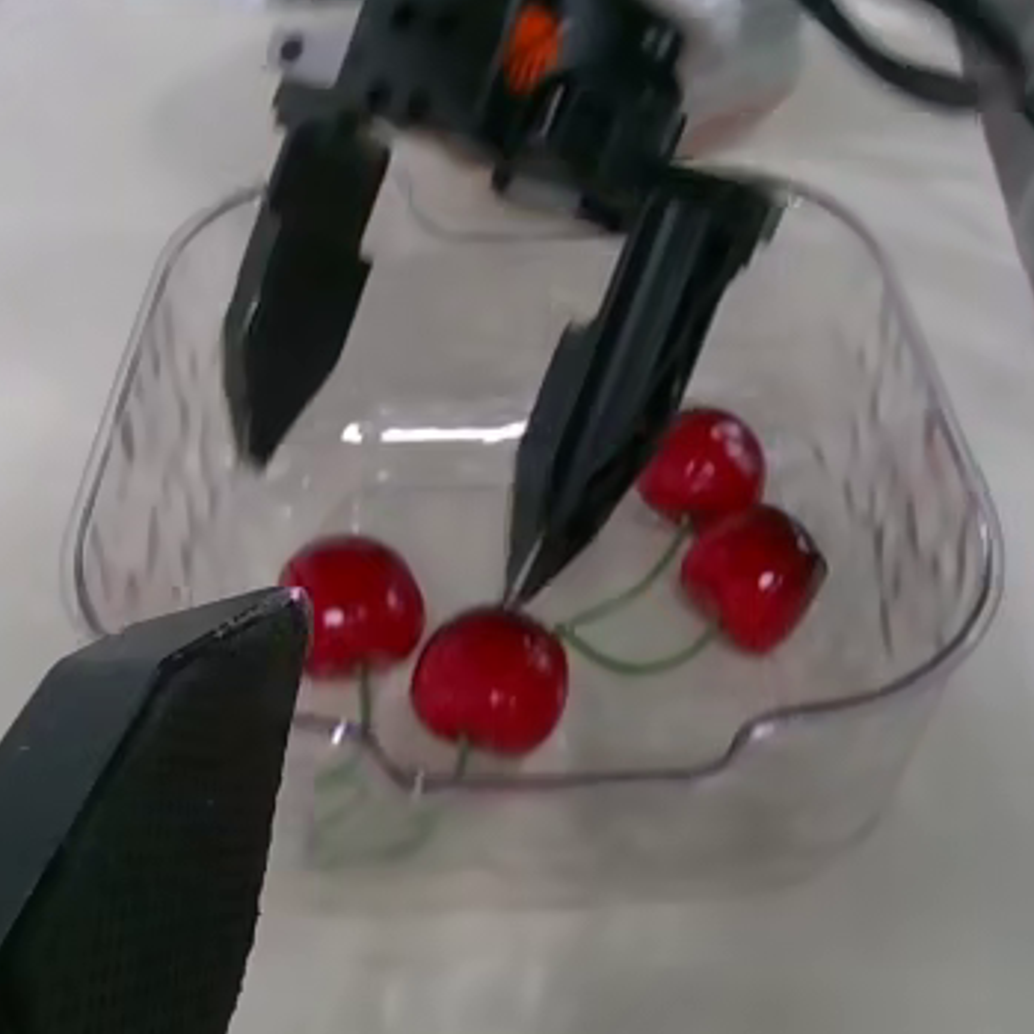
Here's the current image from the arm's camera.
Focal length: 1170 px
To pick up the cherry at [754, 570], how wide is it across?
Answer: 29 mm
Tell me the distance from the viewpoint to the cherry at [754, 570].
Answer: 253 mm
